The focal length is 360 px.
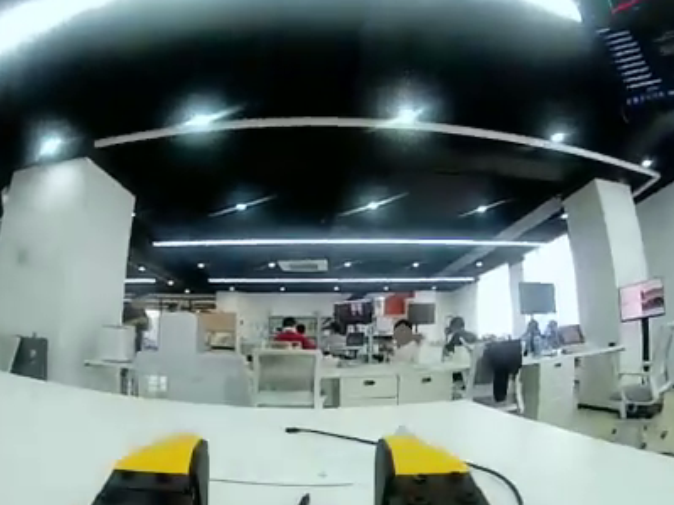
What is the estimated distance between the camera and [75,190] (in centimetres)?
243.1

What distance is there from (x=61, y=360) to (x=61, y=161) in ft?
5.924

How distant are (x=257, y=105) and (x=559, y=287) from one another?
5.681 metres

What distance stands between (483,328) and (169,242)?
5495 mm

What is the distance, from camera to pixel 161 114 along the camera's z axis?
2786mm

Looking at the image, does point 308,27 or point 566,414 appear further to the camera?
point 566,414

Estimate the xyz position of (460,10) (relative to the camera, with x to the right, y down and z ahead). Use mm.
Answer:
(888, -1616, 1902)

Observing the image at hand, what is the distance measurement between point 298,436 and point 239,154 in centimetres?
338.5

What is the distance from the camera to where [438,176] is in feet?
13.534

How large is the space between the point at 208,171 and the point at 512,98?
10.797ft

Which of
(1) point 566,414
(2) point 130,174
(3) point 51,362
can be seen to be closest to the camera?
(3) point 51,362

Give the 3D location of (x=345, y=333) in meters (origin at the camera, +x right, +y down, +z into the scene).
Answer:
(0.140, 1.217, 5.280)

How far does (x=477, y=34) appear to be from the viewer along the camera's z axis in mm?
2093

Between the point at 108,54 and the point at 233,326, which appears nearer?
the point at 108,54

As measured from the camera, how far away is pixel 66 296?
7.380 feet

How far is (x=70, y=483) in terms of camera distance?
28.1 centimetres

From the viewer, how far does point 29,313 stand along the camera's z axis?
2.103 meters

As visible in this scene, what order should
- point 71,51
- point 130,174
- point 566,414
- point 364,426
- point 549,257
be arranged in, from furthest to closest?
point 549,257, point 130,174, point 566,414, point 71,51, point 364,426

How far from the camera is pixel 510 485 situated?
348mm

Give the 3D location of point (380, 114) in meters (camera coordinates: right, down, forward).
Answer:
(0.426, -1.260, 3.077)

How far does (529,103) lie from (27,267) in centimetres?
470.1

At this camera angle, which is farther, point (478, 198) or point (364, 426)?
point (478, 198)

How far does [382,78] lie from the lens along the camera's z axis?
2.612m
